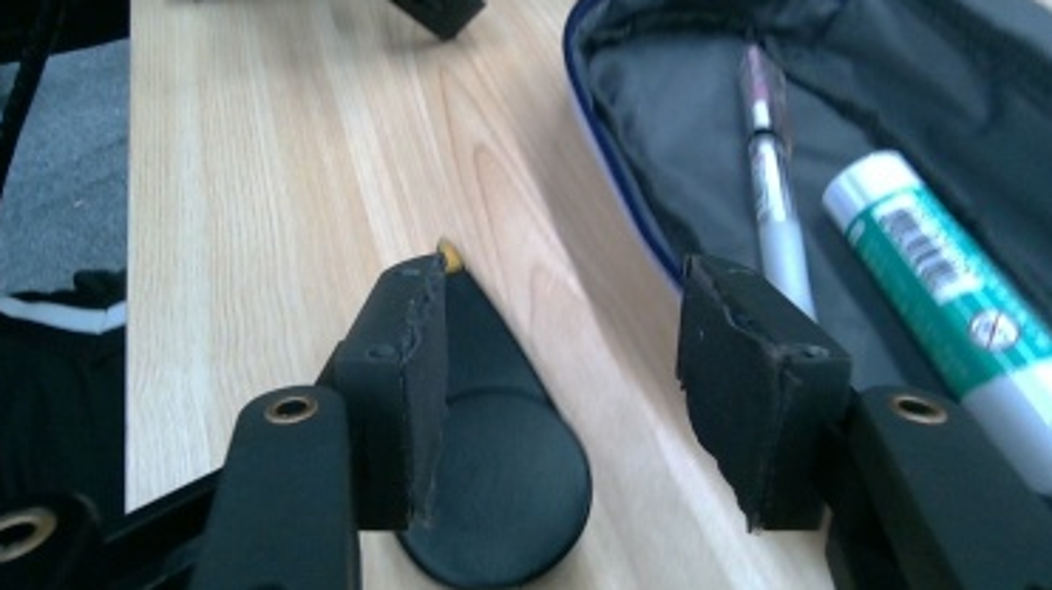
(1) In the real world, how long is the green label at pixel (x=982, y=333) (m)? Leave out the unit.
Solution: 0.055
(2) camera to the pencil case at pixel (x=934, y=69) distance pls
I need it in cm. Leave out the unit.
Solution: 20.6
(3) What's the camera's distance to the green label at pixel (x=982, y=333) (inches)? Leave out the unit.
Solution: 5.9
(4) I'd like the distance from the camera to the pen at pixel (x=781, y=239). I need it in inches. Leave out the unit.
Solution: 7.1
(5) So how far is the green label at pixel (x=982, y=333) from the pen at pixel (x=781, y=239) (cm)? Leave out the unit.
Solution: 5.3
